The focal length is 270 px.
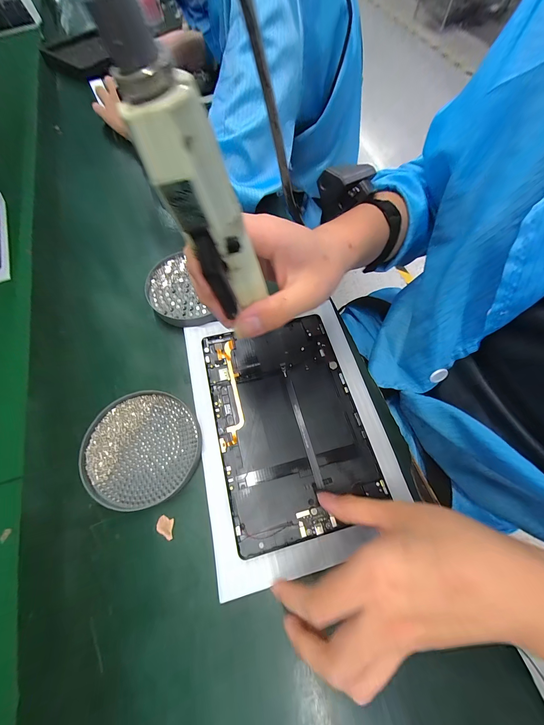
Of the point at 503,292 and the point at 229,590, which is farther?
the point at 229,590

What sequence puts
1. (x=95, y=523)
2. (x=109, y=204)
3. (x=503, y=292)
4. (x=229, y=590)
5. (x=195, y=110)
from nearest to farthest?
(x=195, y=110) < (x=503, y=292) < (x=229, y=590) < (x=95, y=523) < (x=109, y=204)

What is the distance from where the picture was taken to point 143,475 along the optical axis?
266 millimetres

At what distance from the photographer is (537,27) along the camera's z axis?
0.16 m

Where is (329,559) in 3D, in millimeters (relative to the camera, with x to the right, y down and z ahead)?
(53, 179, 242)

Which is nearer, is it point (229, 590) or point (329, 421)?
point (229, 590)

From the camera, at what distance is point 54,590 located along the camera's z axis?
0.751 ft

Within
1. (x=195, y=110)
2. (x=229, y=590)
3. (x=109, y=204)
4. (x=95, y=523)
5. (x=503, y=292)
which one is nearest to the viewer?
(x=195, y=110)

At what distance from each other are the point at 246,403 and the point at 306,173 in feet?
1.73

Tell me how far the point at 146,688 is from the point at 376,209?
18.38 inches

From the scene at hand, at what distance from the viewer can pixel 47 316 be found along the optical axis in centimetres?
34.9

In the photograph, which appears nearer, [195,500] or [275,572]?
[275,572]

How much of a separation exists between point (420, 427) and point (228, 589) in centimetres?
27.1

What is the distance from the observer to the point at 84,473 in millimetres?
261

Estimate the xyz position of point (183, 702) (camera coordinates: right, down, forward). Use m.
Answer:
(-0.068, 0.262, 0.205)

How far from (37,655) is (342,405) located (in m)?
0.34

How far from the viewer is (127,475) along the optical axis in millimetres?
265

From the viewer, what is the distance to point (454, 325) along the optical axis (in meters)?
0.26

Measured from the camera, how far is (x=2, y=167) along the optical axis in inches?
38.34

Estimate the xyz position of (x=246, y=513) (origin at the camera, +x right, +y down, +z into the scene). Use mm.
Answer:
(-25, 147, 258)

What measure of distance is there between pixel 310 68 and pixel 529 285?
0.44 metres

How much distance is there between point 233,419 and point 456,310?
249 millimetres

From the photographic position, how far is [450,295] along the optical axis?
24.8 cm
